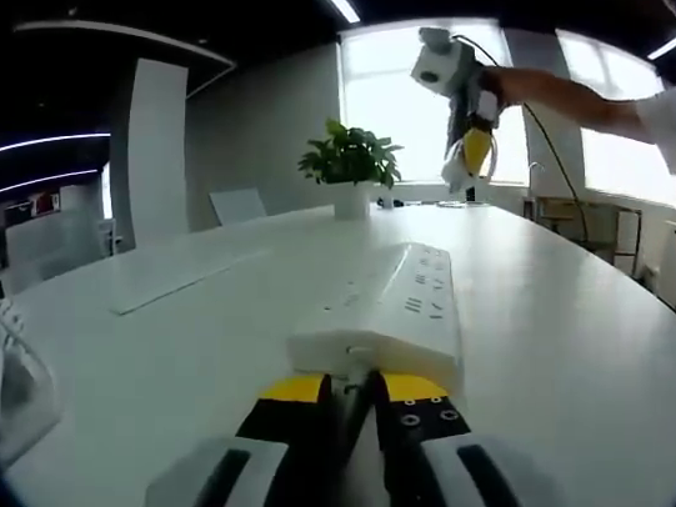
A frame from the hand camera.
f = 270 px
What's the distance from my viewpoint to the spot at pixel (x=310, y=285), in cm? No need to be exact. Somewhere near 27cm.
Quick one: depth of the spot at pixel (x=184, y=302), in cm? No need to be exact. About 23cm from the camera.
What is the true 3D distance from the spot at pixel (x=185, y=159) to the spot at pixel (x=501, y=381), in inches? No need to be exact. Estimated: 156in.
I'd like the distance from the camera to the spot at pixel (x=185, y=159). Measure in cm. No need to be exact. Maybe 309cm.
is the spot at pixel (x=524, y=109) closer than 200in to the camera Yes.
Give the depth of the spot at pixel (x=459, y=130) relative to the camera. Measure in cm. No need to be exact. Roughly 28cm.
